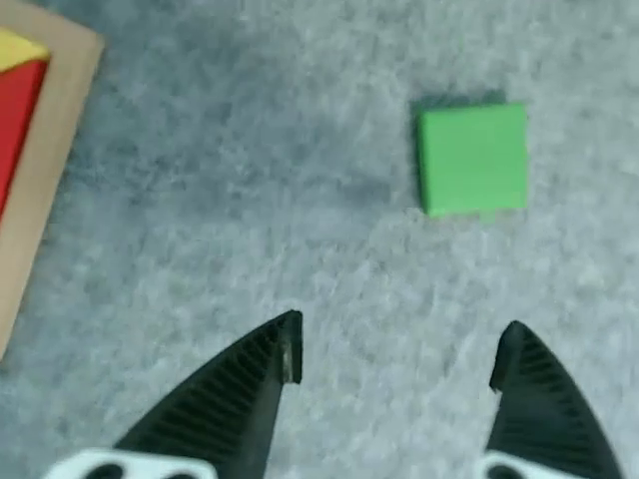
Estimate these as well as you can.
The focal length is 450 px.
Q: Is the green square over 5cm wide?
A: no
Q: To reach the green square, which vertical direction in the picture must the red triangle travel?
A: down
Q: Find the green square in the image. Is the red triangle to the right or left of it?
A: left
